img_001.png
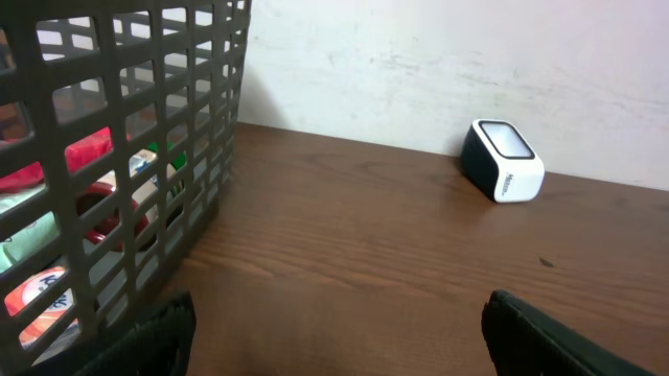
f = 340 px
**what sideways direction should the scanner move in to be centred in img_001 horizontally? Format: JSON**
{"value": "left"}

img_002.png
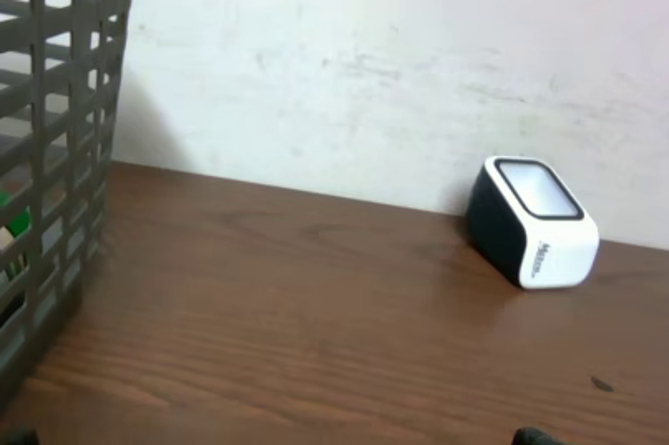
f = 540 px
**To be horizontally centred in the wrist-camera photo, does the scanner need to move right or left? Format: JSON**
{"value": "left"}

